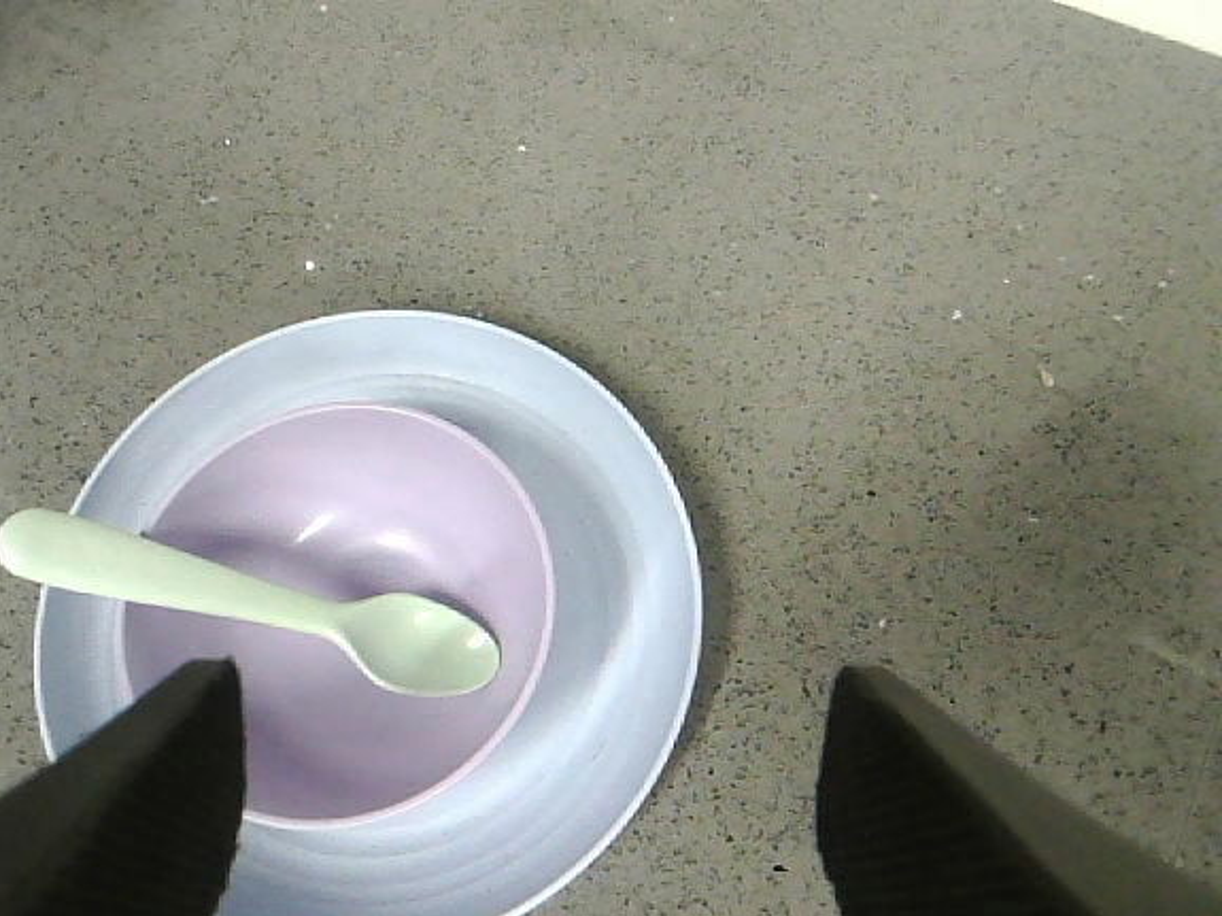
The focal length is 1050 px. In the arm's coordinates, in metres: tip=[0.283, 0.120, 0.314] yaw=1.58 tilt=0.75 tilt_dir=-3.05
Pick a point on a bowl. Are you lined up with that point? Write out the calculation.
Bowl: pixel (341, 500)
Spot straight below the gripper: (584, 835)
Gap right in the image ≈ -0.085 m
Gap up in the image ≈ 0.113 m
Image right, in the arm's axes = (cos(yaw), sin(yaw)) = (cos(1.58), sin(1.58)) = (-0.009, 1.000)
Image up, in the arm's axes = (-sin(yaw), cos(yaw)) = (-1.000, -0.009)
Move = gap right × image right + gap up × image up = -0.085 × (-0.009, 1.000) + 0.113 × (-1.000, -0.009) = (-0.112, -0.086) m
New position = tip + move = (0.283, 0.120) + (-0.112, -0.086) = (0.171, 0.034) m
Length of the move = √((-0.112)² + (-0.086)²) = 0.141 m
Lined up (within 0.02 m)? 0.141 ≥ 0.02, so no
